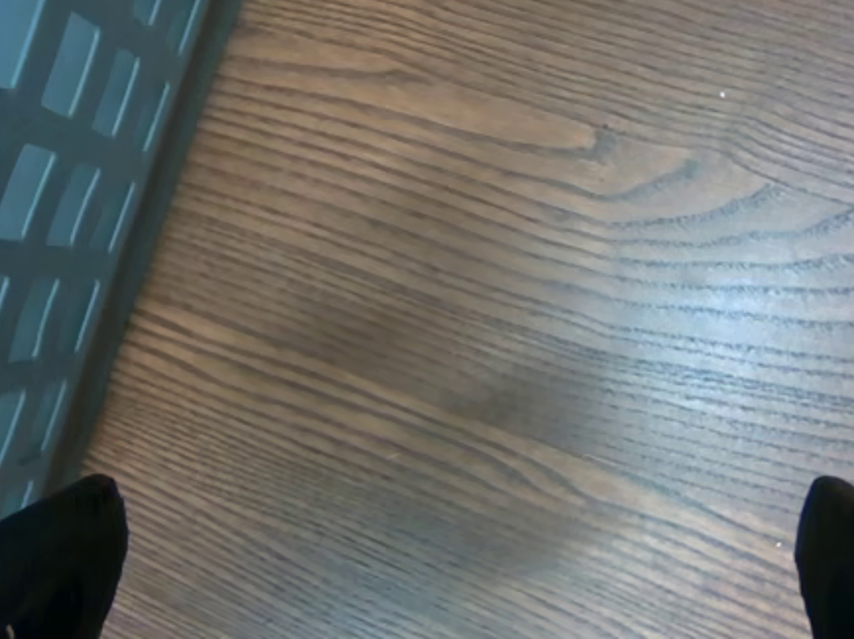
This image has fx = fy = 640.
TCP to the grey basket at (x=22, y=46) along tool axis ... 9.0 cm
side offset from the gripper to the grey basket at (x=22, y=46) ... Left: 10.2 cm
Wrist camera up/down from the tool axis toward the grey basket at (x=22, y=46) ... Up
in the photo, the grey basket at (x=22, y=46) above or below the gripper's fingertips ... Above
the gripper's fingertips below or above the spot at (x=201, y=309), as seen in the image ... Below
